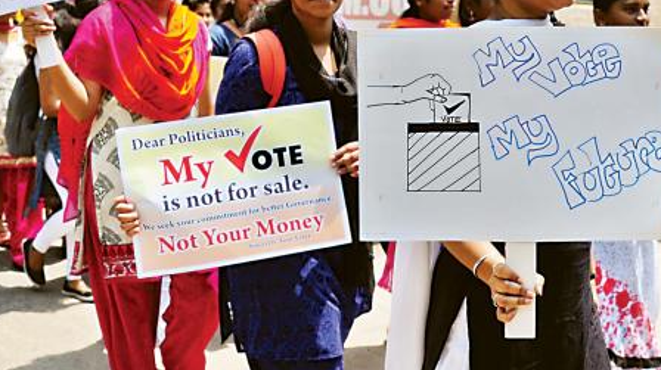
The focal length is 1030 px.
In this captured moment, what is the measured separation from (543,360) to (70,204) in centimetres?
250

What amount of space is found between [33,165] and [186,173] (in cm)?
409

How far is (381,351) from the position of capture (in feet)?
16.7

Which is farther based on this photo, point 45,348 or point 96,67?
point 45,348

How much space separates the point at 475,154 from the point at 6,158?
17.1 feet

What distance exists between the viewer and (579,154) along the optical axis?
2245mm

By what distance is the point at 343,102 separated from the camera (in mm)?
3082

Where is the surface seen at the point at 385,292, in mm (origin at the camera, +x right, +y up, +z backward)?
(336, -652, -6239)

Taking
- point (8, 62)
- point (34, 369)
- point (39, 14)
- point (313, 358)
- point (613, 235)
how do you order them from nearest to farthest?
point (613, 235)
point (313, 358)
point (39, 14)
point (34, 369)
point (8, 62)

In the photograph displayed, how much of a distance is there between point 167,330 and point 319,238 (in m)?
1.32

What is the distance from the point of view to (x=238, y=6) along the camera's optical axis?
5.50 m

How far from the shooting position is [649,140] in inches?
88.6

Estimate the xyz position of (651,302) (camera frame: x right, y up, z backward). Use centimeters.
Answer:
(123, -45, -391)

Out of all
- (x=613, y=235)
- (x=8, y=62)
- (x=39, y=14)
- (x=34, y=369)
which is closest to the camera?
(x=613, y=235)

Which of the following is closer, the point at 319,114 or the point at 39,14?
the point at 319,114

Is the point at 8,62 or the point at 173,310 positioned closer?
the point at 173,310

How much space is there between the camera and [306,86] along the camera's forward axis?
3053 millimetres

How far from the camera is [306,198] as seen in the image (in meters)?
3.02

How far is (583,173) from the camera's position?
2.24 m

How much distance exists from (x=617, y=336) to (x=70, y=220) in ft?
7.65

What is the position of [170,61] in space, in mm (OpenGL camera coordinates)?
(-593, 460, -3852)

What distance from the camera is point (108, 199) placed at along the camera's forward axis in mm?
3905

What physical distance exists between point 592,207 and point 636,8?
202cm
